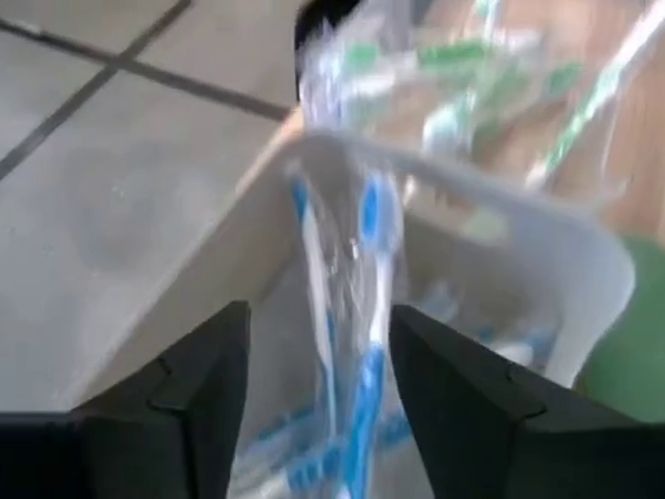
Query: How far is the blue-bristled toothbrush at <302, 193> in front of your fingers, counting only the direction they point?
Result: about 3.6 inches
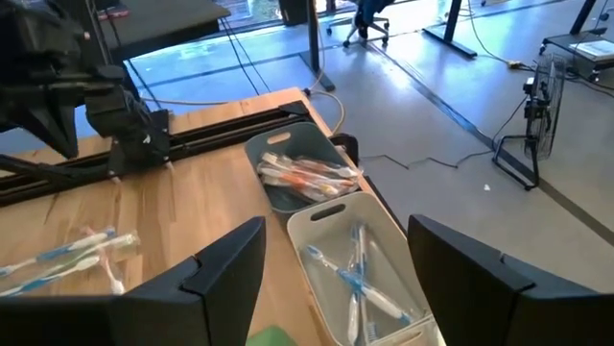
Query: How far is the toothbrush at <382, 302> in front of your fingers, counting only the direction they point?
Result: about 8.0 inches
